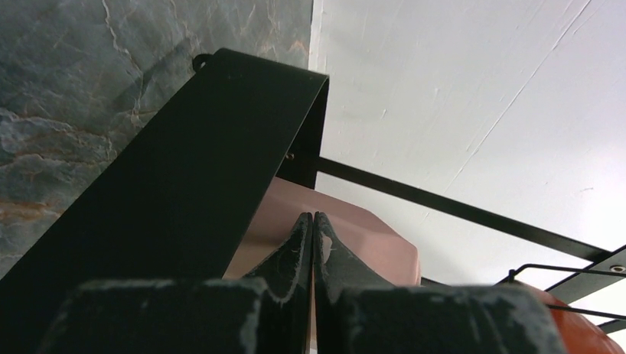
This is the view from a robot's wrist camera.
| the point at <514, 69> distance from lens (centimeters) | 34.2 |
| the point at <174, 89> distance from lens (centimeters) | 15.7 |
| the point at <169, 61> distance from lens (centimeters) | 14.7 |
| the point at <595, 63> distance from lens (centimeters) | 31.3 |
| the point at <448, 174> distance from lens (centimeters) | 50.0 |
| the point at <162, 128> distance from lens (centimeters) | 11.2 |
